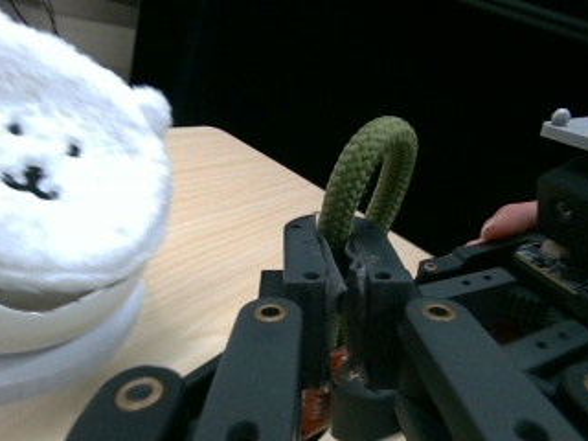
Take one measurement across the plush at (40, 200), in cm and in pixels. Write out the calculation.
True size ≈ 13.1 cm
Endpoints: (40, 32), (40, 293)
Size in the image = 293 - 32 = 261 px
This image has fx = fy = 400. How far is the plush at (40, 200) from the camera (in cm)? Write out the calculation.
Distance from the camera = focal length × true size / size in the image = 400 × 13.1 / 261 = 20.1 cm
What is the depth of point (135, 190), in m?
0.222
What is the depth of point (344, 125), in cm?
107.4
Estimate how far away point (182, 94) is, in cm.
140.2
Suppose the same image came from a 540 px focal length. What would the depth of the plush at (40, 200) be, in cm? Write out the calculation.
Distance from the camera = focal length × true size / size in the image = 540 × 13.1 / 261 = 27.1 cm
